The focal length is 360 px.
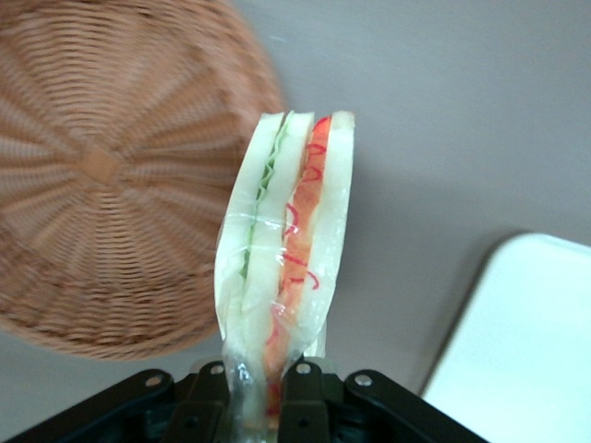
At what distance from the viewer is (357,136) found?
0.886 feet

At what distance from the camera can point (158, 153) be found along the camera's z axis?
26.6 centimetres

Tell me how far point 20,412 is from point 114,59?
1.199ft

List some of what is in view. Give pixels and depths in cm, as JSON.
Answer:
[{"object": "woven basket", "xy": [102, 184], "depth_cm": 27.6}, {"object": "tray", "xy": [517, 351], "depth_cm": 31.6}]

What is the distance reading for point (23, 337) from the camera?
0.900 ft

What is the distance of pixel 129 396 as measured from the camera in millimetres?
101

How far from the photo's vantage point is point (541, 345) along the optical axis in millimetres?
313

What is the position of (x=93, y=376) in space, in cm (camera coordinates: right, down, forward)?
(-20.1, 14.8, 35.0)

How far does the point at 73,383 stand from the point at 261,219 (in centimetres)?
33.8

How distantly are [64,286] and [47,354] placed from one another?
3.88 inches

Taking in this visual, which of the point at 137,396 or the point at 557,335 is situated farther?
the point at 557,335

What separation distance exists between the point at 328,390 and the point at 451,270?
0.735 ft

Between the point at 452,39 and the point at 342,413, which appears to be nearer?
the point at 342,413

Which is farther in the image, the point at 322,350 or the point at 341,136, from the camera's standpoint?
the point at 341,136

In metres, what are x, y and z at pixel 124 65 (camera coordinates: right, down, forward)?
(-0.121, -0.113, 0.249)

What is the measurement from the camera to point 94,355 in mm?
277

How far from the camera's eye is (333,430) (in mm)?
106

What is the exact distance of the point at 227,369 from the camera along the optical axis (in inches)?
4.68
